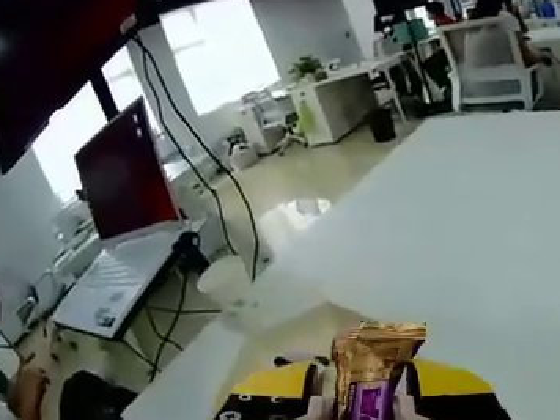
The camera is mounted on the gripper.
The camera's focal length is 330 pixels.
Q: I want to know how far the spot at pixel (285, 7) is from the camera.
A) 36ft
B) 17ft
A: B
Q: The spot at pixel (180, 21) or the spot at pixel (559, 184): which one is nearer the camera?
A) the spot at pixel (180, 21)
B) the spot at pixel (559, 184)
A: B
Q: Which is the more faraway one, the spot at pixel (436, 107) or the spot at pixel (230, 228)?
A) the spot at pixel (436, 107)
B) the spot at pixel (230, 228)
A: A
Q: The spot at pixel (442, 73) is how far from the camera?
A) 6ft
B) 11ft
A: B
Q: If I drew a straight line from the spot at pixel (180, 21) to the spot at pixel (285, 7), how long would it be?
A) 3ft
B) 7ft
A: B
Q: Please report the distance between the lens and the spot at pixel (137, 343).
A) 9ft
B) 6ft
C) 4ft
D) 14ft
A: B
